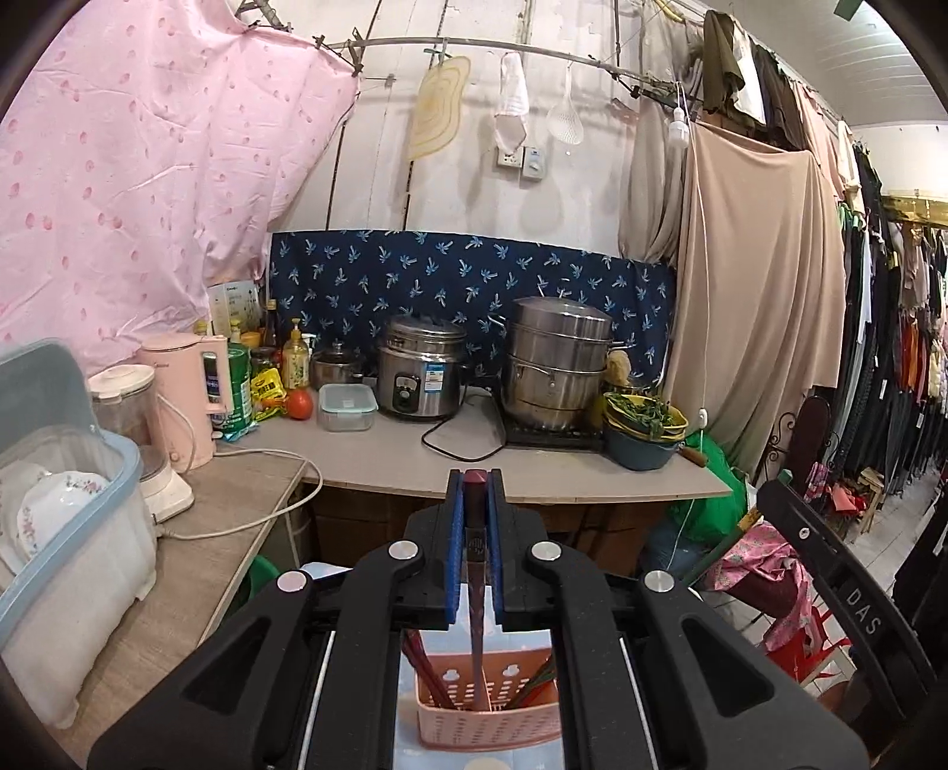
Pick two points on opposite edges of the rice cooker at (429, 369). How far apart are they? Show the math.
Actual size ≈ 22.4 cm
Edge pixels: (378, 366), (460, 372)
Size in pixels = √((460 − 378)² + (372 − 366)²) = 82 px
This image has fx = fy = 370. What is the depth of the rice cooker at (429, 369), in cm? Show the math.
Depth = focal length × actual size / size in pixels = 370 × 22.4 / 82 = 101.1 cm
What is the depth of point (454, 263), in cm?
113.2
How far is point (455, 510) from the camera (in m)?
0.096
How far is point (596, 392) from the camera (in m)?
0.941
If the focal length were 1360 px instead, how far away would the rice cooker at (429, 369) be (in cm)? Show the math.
Depth = focal length × actual size / size in pixels = 1360 × 22.4 / 82 = 371.5 cm
